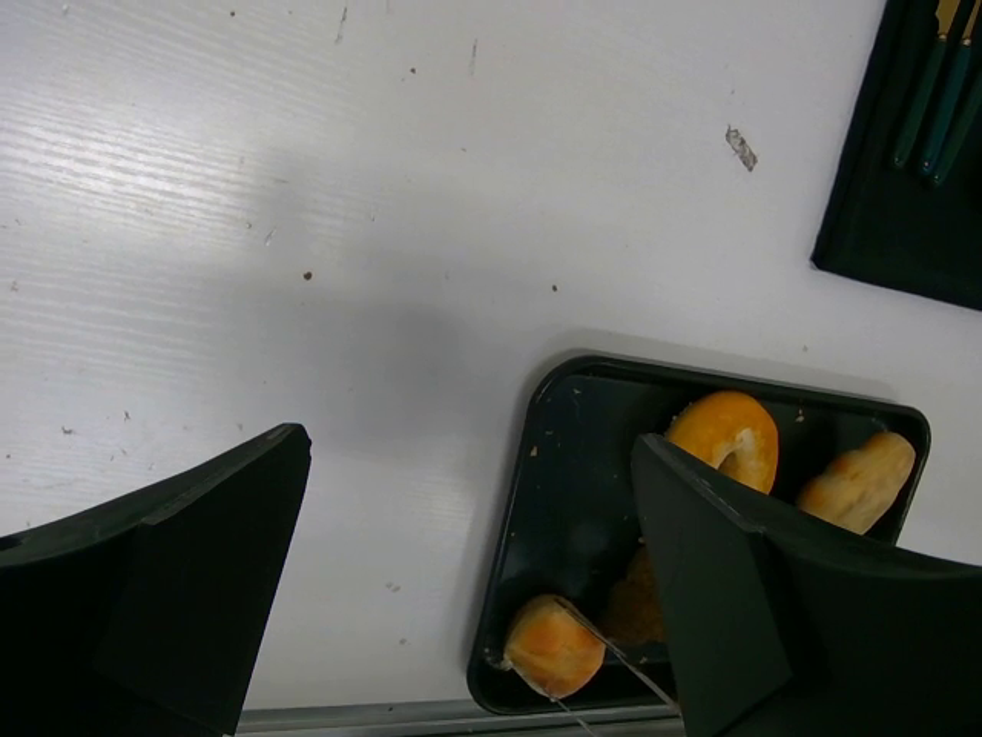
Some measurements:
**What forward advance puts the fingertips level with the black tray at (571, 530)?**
8.7 centimeters.

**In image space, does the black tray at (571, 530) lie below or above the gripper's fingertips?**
Below.

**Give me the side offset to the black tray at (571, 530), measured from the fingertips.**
Right by 5.7 centimeters.

